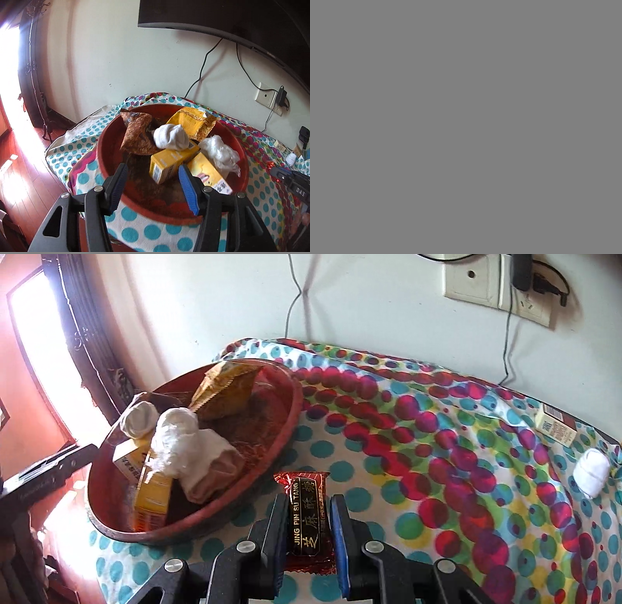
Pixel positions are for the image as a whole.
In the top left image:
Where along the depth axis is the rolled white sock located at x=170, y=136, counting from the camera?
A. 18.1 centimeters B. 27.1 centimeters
A.
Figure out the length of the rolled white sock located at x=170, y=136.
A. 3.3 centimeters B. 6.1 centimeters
B.
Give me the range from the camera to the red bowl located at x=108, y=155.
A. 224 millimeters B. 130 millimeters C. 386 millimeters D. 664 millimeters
A.
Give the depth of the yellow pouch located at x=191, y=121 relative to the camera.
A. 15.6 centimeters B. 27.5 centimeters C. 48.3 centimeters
B.
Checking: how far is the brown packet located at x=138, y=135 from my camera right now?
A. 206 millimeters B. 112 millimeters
A.
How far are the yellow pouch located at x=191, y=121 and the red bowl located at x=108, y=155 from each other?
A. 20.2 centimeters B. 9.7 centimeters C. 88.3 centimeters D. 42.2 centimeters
A.
